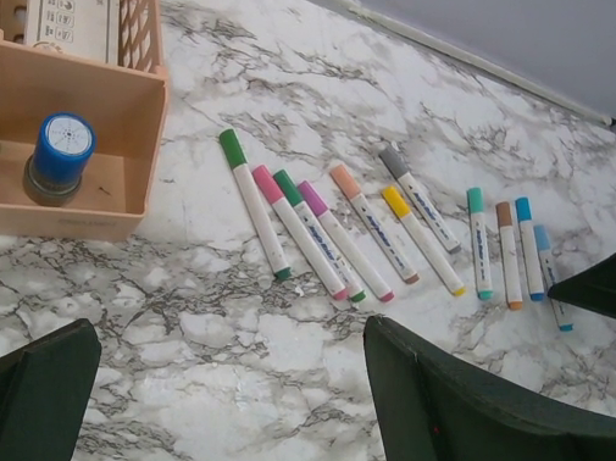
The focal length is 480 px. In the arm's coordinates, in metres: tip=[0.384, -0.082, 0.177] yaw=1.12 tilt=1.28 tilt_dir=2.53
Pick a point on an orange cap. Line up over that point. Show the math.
Orange cap: at (344, 182)
Spot straight below the gripper: (110, 387)
Error right in the image ≈ 0.180 m
Error up in the image ≈ 0.182 m
Image right, in the arm's axes = (cos(yaw), sin(yaw)) = (cos(1.12), sin(1.12)) = (0.436, 0.900)
Image up, in the arm's axes = (-sin(yaw), cos(yaw)) = (-0.900, 0.436)
Move = error right × image right + error up × image up = 0.180 × (0.436, 0.900) + 0.182 × (-0.900, 0.436) = (-0.085, 0.241) m
Target = tip + move = (0.384, -0.082) + (-0.085, 0.241) = (0.299, 0.159) m
Length of the move = √((-0.085)² + 0.241²) = 0.256 m
Already lined up (within 0.02 m)? 0.256 ≥ 0.02, so no
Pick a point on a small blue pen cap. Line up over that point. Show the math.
Small blue pen cap: at (475, 194)
Spot straight below the gripper: (110, 387)
Error right in the image ≈ 0.355 m
Error up in the image ≈ 0.214 m
Image right, in the arm's axes = (cos(yaw), sin(yaw)) = (cos(1.12), sin(1.12)) = (0.436, 0.900)
Image up, in the arm's axes = (-sin(yaw), cos(yaw)) = (-0.900, 0.436)
Move = error right × image right + error up × image up = 0.355 × (0.436, 0.900) + 0.214 × (-0.900, 0.436) = (-0.038, 0.413) m
Target = tip + move = (0.384, -0.082) + (-0.038, 0.413) = (0.346, 0.331) m
Length of the move = √((-0.038)² + 0.413²) = 0.415 m
Already lined up (within 0.02 m)? 0.415 ≥ 0.02, so no
